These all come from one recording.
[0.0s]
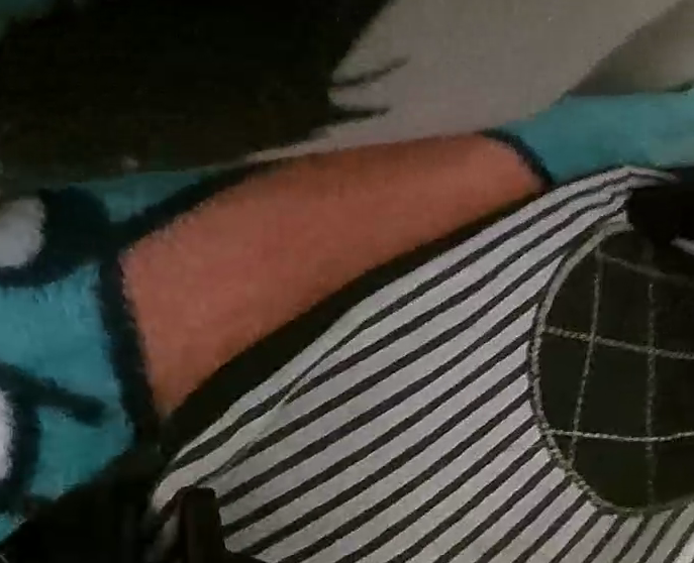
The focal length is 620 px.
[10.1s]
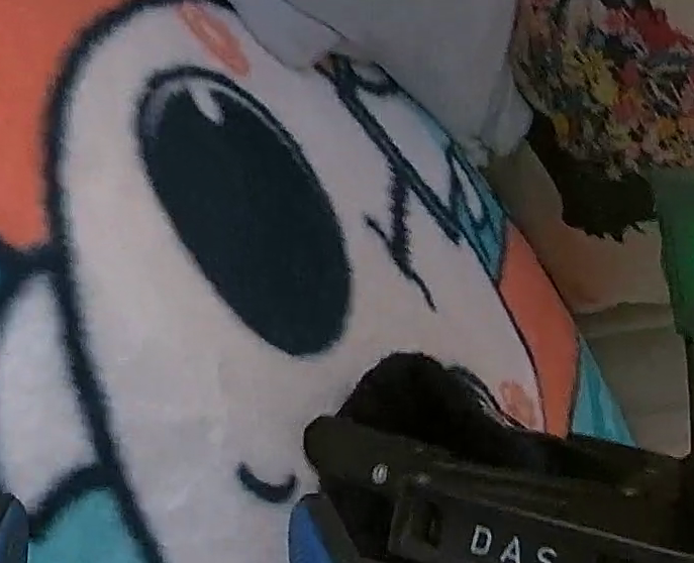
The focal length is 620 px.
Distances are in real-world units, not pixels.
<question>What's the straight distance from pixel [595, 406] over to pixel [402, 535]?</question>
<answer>About 15.9 inches</answer>
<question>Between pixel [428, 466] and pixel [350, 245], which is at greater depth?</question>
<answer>Pixel [350, 245]</answer>
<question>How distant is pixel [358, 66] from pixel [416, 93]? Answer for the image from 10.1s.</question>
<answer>About 1.5 inches</answer>
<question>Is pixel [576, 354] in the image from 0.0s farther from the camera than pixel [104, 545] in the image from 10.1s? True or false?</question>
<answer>True</answer>
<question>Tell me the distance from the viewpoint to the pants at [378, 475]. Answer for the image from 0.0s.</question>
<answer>About 5.6 inches</answer>
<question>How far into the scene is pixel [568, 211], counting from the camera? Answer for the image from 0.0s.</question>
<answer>About 7.5 inches</answer>
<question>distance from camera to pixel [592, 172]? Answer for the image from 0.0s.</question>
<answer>About 8.1 inches</answer>
